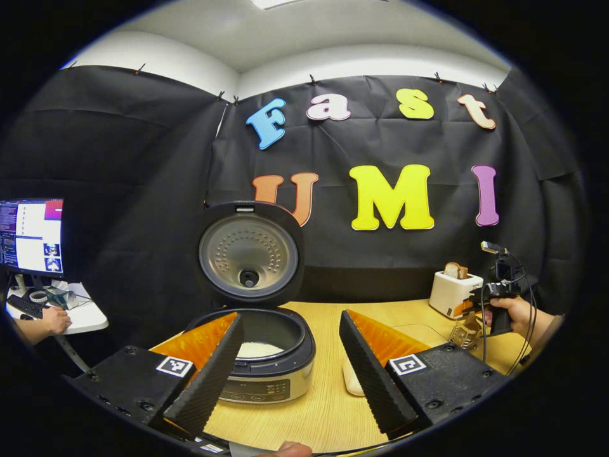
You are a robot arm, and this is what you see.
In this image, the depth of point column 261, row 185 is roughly 91 centimeters.
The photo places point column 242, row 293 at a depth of 37 centimeters.
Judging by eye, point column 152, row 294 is 68 centimeters from the camera.
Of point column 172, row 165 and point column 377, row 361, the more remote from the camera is point column 172, row 165.
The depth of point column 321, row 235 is 81 centimeters.
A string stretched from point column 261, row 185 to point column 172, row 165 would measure 46 centimeters.
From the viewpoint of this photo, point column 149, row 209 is 70 centimeters away.
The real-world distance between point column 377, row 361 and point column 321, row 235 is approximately 74 centimeters.
